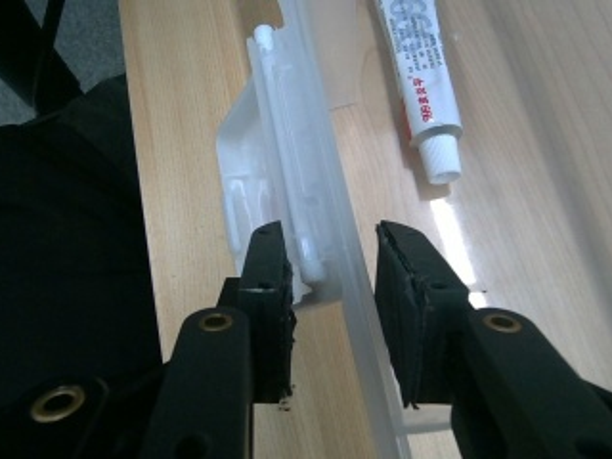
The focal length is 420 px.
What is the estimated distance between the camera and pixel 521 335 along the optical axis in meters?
0.06

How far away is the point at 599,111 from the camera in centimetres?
18.0

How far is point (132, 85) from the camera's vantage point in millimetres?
215

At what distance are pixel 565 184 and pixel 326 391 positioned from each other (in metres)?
0.13

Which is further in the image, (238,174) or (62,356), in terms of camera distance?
(62,356)

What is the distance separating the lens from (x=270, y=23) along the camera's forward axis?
0.21 meters

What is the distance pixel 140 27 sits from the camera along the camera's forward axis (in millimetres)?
223

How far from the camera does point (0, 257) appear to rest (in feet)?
0.65

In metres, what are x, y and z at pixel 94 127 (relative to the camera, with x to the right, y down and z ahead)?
(-0.157, -0.076, 0.304)

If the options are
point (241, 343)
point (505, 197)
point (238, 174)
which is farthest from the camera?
point (505, 197)

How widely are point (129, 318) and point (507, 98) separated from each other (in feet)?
0.71

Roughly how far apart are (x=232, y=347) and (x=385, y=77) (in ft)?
0.55

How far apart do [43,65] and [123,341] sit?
31.8cm

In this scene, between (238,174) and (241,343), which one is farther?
(238,174)

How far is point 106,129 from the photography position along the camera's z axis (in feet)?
0.99

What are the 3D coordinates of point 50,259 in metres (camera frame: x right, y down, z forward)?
(-0.128, 0.015, 0.205)

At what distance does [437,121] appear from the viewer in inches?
6.40
